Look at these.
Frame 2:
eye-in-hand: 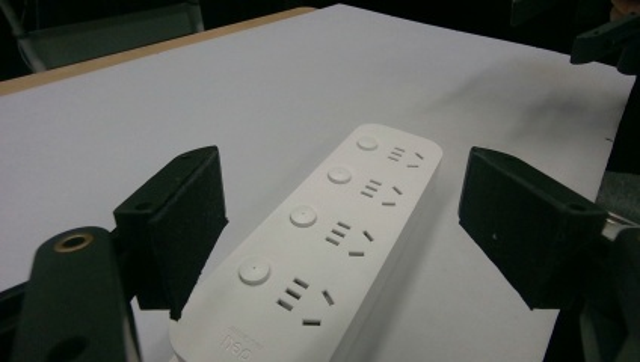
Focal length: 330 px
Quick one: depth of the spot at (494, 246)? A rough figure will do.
Seen from the camera, the spot at (494, 246) lies at a depth of 9cm.

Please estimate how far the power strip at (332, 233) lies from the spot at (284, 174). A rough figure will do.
The estimated distance from the spot at (284, 174) to the power strip at (332, 233) is 10cm.

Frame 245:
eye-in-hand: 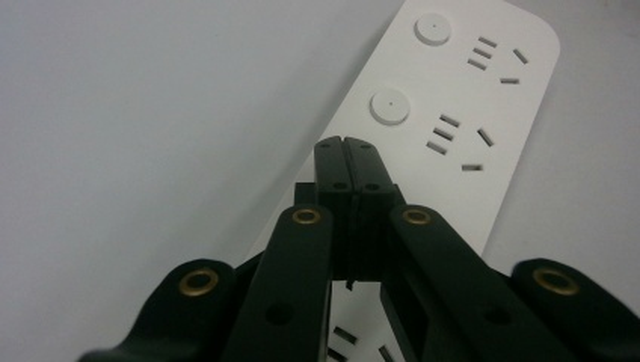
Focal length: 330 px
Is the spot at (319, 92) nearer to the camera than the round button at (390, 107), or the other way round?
Of the round button at (390, 107) and the spot at (319, 92), the camera is closer to the round button at (390, 107).

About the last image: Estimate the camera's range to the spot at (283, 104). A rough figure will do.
Looking through the camera, the spot at (283, 104) is about 16cm away.

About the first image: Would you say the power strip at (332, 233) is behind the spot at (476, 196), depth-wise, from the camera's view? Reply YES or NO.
YES

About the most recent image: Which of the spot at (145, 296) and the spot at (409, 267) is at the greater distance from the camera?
Of the spot at (145, 296) and the spot at (409, 267), the one farther from the camera is the spot at (145, 296).

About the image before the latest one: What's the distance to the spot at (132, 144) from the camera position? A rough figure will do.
The depth at the spot at (132, 144) is 29cm.

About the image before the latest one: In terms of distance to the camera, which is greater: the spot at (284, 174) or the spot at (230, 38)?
Of the pair the spot at (284, 174) and the spot at (230, 38), the one farther out is the spot at (230, 38).

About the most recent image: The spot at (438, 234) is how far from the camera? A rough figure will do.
The camera's distance to the spot at (438, 234) comes out to 7cm.

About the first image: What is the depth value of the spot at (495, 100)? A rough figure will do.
The spot at (495, 100) sits 36cm from the camera.

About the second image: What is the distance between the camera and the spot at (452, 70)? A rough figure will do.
Measured from the camera, the spot at (452, 70) is 13cm away.

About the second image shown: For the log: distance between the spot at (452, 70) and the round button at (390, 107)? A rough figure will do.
The straight-line distance between the spot at (452, 70) and the round button at (390, 107) is 3cm.

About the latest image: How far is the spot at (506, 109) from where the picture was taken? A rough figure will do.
From the lens, the spot at (506, 109) is about 13cm away.

